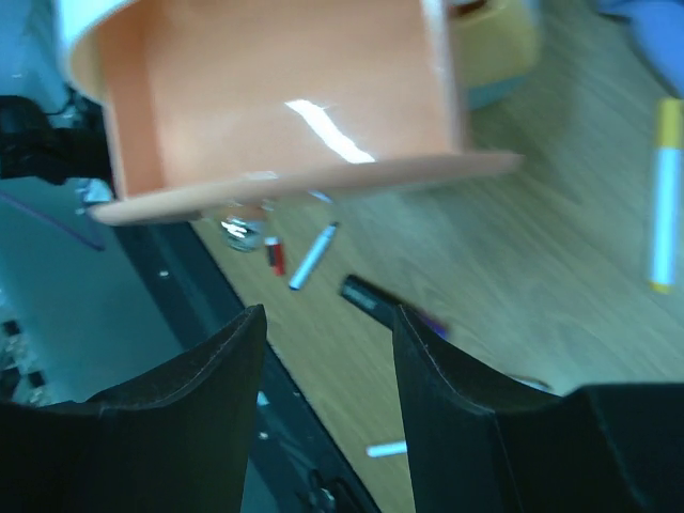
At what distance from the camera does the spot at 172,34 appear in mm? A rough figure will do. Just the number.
239
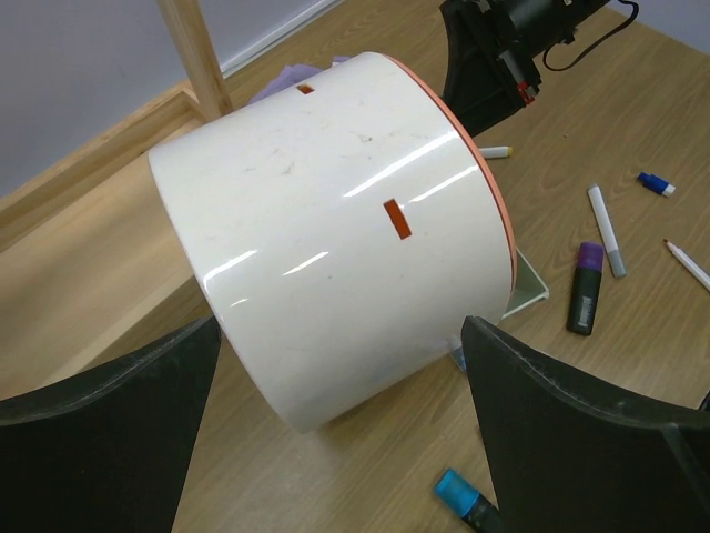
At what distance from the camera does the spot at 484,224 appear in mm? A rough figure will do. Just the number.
241
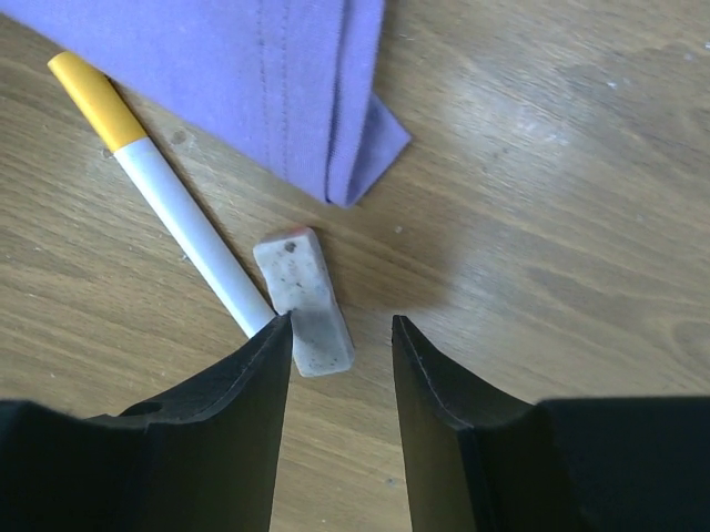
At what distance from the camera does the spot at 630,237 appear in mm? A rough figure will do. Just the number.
143
